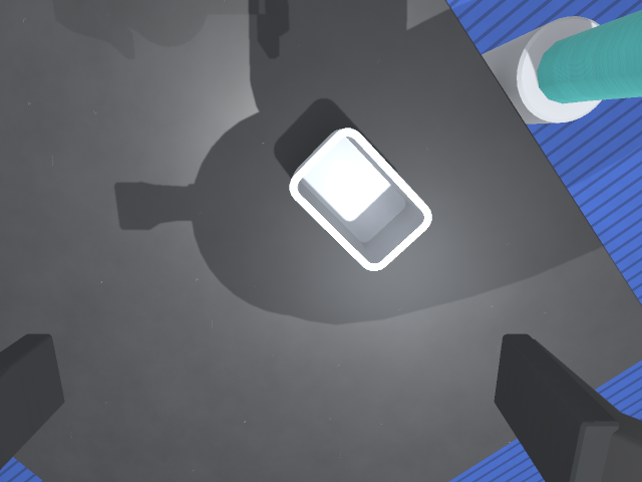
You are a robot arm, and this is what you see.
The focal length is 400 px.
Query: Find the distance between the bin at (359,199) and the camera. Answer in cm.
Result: That's 40.4 centimetres.
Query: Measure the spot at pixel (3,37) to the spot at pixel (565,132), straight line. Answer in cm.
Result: I get 116.1 centimetres.
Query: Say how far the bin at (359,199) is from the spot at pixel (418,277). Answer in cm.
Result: approx 10.8 centimetres
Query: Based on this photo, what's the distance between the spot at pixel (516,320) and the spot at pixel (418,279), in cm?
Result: roughly 12.3 centimetres
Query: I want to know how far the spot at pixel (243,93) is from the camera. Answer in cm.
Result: Looks like 37.9 centimetres.
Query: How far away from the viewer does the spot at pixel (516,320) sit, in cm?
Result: It's 44.6 centimetres away.
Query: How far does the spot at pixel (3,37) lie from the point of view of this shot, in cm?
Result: Roughly 36.3 centimetres from the viewpoint.
